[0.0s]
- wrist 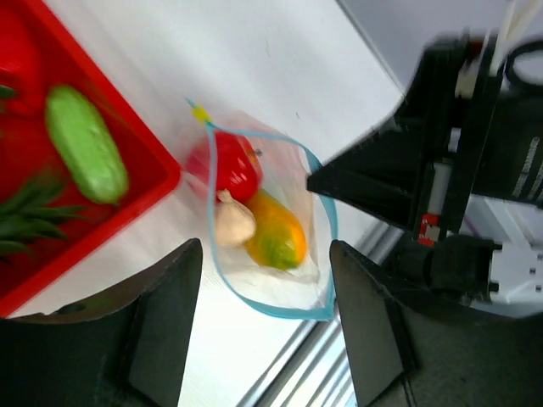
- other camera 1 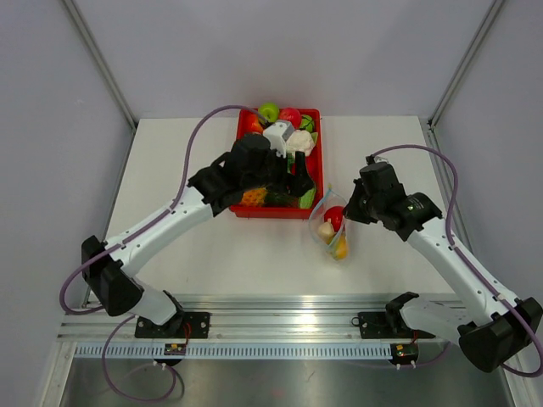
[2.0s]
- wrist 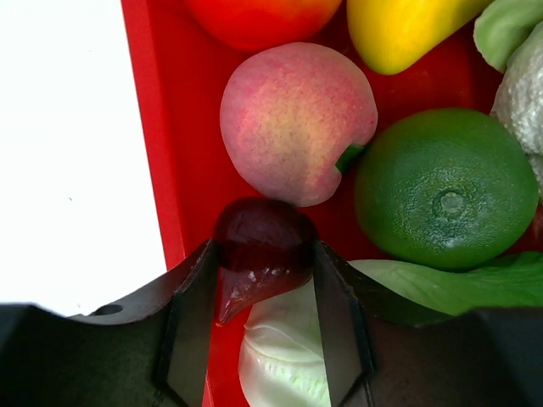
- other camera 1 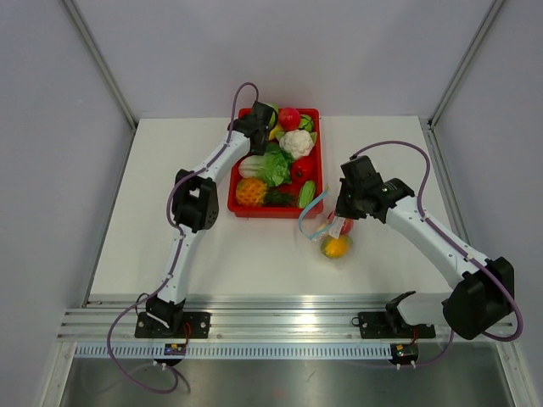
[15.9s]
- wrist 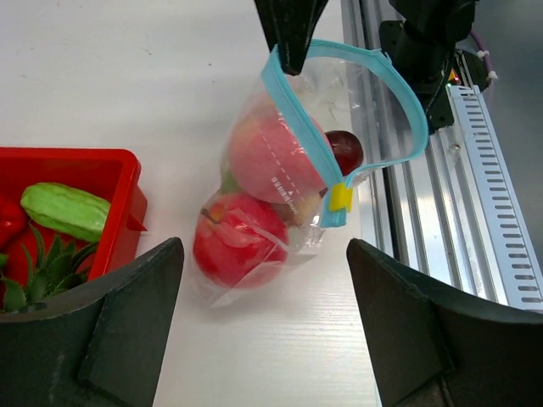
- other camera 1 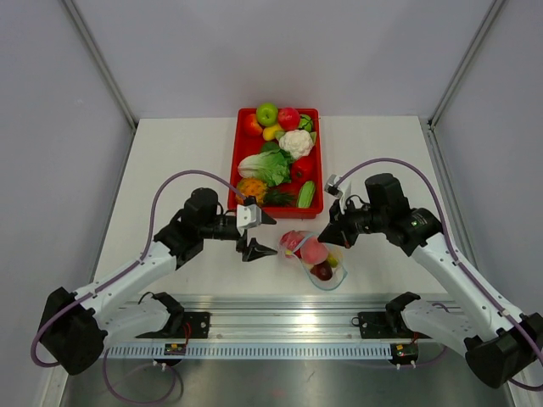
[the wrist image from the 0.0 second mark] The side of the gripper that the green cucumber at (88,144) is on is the left.
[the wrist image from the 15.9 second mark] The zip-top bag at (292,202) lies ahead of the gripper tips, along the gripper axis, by 0.055 m.
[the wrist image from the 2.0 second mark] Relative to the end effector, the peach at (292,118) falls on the right.
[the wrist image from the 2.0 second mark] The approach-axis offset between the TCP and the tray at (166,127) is 0.034 m.
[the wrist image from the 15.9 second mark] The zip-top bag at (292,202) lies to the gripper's right.
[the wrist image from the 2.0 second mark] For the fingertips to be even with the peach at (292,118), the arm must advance 0.033 m.
